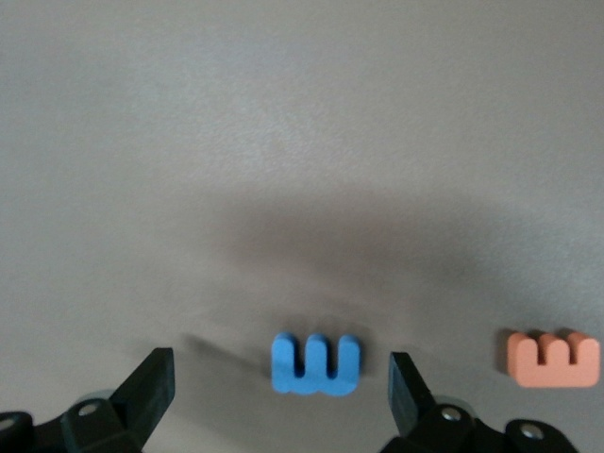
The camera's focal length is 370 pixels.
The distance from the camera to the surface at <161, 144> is 0.156 meters.
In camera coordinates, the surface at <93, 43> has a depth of 0.153 meters.
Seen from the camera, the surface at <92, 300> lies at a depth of 0.166 meters.
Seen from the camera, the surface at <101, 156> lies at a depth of 0.159 meters.
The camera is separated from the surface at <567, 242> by 0.147 meters.
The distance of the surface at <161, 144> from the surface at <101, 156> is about 0.028 meters.
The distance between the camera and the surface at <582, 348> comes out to 0.143 meters.
